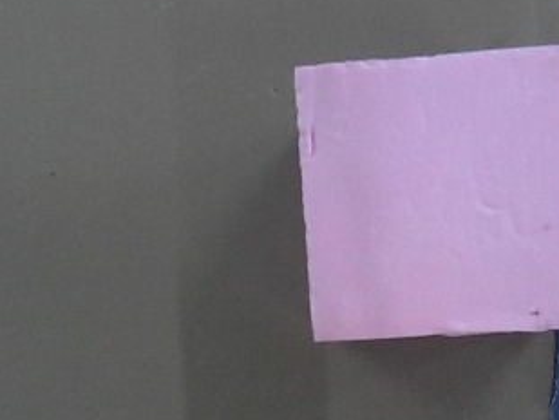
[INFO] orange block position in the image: orange block not visible
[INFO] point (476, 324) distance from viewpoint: 6.8 in
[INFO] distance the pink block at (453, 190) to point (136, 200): 4.0 in
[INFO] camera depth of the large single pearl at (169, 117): no large single pearl visible
